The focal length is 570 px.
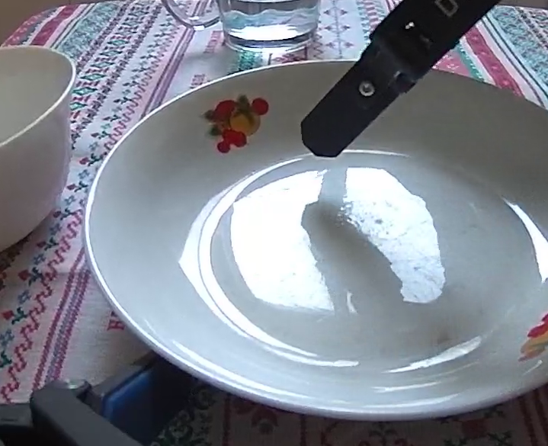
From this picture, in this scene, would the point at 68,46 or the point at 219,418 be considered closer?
the point at 219,418

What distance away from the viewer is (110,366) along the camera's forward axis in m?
0.17

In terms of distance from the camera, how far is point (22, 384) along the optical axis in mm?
162

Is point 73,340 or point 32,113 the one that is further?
point 32,113

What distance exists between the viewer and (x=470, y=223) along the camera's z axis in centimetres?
19.2

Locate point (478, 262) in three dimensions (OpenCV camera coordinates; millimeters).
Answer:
(66, 13, 177)

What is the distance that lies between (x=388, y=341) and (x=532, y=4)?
91.1 cm

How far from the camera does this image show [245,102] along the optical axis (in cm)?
23.1

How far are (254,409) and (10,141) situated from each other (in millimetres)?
113

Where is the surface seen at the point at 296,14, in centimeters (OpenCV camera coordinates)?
(1.1, -12.6, 32.9)

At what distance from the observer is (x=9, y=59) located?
234 mm

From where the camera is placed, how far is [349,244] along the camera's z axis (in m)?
0.19

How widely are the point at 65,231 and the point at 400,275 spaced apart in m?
0.13

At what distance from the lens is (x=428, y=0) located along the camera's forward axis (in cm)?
13.1

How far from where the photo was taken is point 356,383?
145 mm

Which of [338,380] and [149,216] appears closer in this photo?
[338,380]

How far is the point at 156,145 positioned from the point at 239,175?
0.116 ft

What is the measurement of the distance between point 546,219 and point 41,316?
17.9cm

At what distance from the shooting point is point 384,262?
183mm

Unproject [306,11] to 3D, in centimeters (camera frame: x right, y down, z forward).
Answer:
(1.7, -12.9, 33.3)

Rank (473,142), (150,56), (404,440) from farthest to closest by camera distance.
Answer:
(150,56)
(473,142)
(404,440)

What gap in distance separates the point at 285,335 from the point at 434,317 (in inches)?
1.76

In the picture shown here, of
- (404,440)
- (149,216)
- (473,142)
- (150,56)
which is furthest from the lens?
(150,56)
